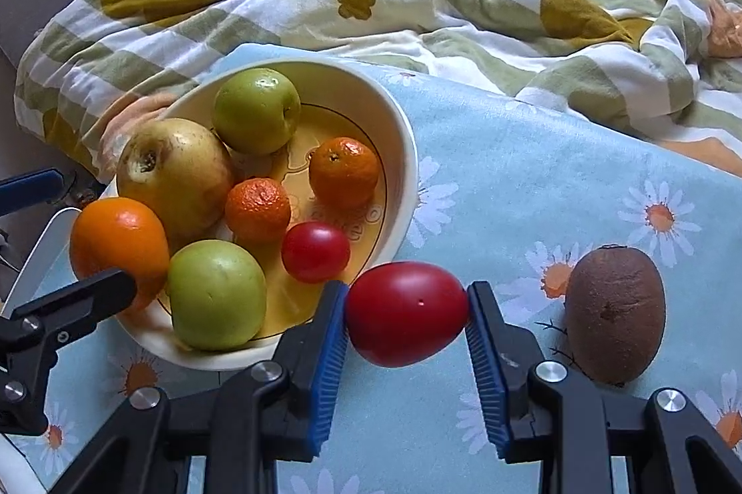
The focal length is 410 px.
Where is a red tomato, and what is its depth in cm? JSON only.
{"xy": [406, 313], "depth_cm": 10.5}
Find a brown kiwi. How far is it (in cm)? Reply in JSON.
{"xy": [616, 313], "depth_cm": 14.9}
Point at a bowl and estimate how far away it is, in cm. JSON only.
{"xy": [403, 163], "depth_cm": 20.4}
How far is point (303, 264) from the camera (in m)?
0.186
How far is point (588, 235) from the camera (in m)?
0.206
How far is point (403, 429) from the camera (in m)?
0.166
